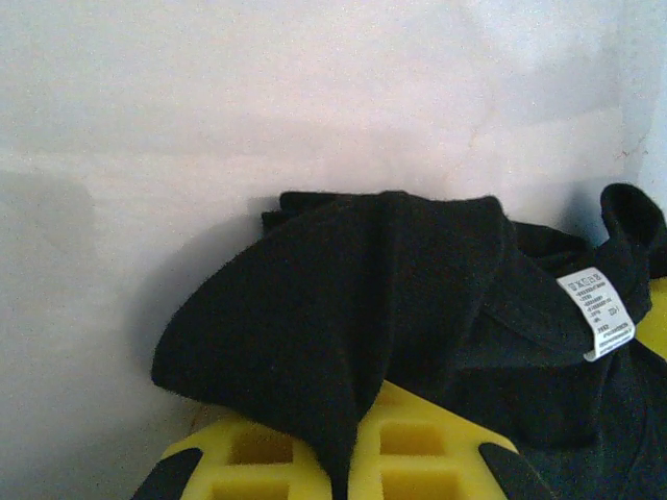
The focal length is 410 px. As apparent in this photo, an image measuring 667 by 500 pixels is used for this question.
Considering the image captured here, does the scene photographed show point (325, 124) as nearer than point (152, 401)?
No

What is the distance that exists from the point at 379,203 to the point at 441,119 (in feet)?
0.196

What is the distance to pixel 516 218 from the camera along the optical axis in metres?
0.157

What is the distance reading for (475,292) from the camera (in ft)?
0.286

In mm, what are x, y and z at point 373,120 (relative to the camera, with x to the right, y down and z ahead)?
(10, -34, 108)

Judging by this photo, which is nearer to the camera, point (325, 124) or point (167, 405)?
point (167, 405)

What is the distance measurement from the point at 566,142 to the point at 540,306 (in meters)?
0.105

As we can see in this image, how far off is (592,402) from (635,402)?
1.38 inches

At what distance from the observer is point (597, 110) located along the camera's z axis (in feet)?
0.680

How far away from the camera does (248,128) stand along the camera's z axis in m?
0.086

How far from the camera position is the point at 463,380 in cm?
11.9

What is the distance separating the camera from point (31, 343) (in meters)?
0.064

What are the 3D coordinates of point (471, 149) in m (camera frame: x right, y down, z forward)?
(0.046, -0.034, 0.137)

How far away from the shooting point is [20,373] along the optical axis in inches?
2.48

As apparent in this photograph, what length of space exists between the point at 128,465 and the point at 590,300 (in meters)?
0.135

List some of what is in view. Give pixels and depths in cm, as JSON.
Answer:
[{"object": "white care label", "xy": [597, 313], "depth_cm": 13.1}]

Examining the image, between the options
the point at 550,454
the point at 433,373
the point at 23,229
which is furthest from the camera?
the point at 550,454

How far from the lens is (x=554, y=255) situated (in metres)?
0.145
